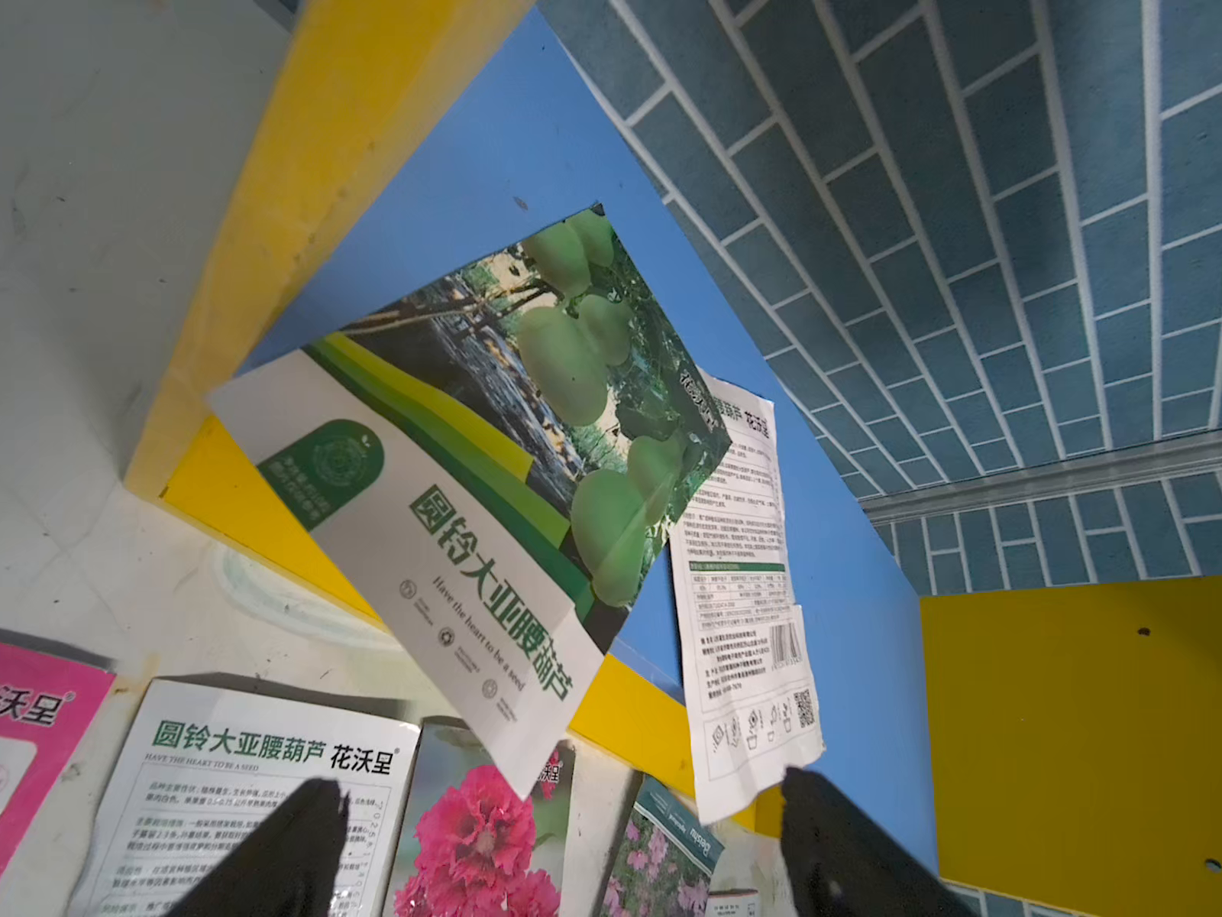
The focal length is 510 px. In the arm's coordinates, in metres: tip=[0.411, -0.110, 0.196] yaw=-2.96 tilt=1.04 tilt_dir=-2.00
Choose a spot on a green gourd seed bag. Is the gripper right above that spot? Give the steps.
Green gourd seed bag: at (477, 491)
Where the gripper would land: (261, 720)
Error right in the image ≈ 0.000 m
Error up in the image ≈ 0.060 m
Image right, in the arm's axes = (cos(yaw), sin(yaw)) = (cos(-2.96), sin(-2.96)) = (-0.984, -0.181)
Image up, in the arm's axes = (-sin(yaw), cos(yaw)) = (0.181, -0.984)
Move = error right · image right + error up · image up = 0.000 · (-0.984, -0.181) + 0.060 · (0.181, -0.984) = (0.011, -0.059) m
Goal = tip + move = (0.411, -0.110) + (0.011, -0.059) = (0.422, -0.169) m
Distance to move = √(0.011² + (-0.059)²) = 0.060 m
Lined up (within 0.02 m)? 0.060 ≥ 0.02, so no
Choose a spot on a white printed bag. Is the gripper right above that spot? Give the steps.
White printed bag: at (748, 595)
Where the gripper would land: (261, 720)
Error right in the image ≈ 0.151 m
Error up in the image ≈ 0.048 m
Image right, in the arm's axes = (cos(yaw), sin(yaw)) = (cos(-2.96), sin(-2.96)) = (-0.984, -0.181)
Image up, in the arm's axes = (-sin(yaw), cos(yaw)) = (0.181, -0.984)
Move = error right · image right + error up · image up = 0.151 · (-0.984, -0.181) + 0.048 · (0.181, -0.984) = (-0.140, -0.075) m
Goal = tip + move = (0.411, -0.110) + (-0.140, -0.075) = (0.271, -0.185) m
Distance to move = √((-0.140)² + (-0.075)²) = 0.159 m
Lined up (within 0.02 m)? 0.159 ≥ 0.02, so no
